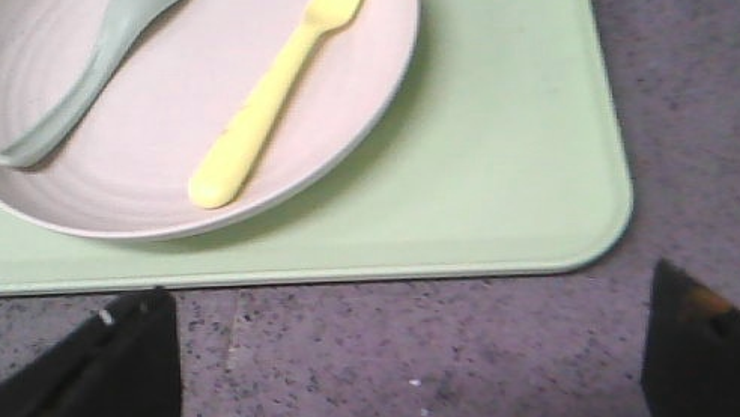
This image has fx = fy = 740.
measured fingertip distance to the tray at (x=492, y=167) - 8.0 inches
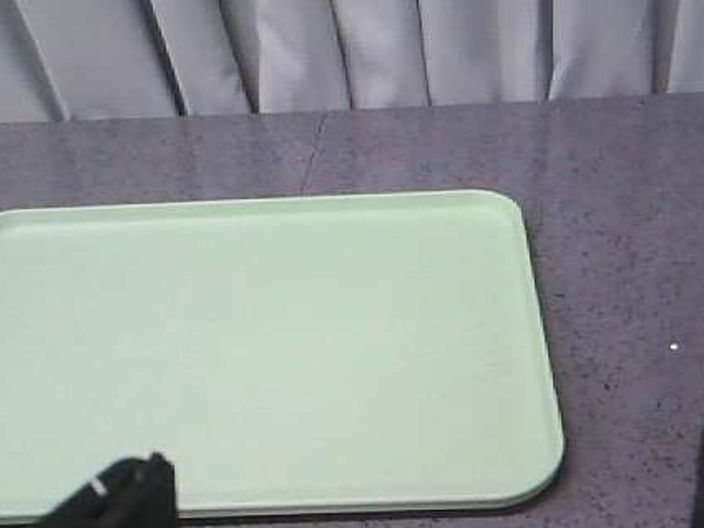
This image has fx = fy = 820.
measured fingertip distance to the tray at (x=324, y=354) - 12.9 inches
